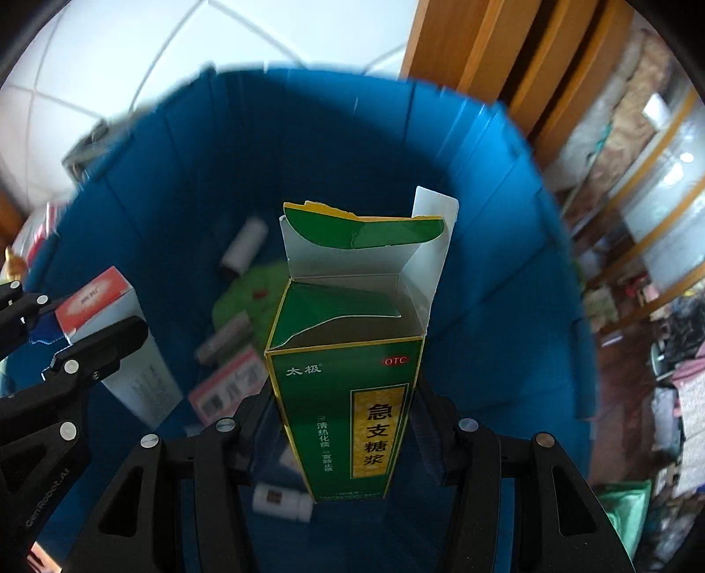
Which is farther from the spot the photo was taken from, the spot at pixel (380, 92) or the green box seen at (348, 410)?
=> the spot at pixel (380, 92)
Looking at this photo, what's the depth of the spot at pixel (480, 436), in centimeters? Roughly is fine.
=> 7 centimeters
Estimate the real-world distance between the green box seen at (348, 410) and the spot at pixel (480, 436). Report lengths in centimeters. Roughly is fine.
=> 5 centimeters
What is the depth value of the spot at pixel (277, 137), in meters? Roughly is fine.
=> 0.32 meters
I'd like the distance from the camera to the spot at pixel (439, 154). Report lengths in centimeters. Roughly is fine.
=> 29 centimeters
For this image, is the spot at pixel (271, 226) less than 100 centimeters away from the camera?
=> yes
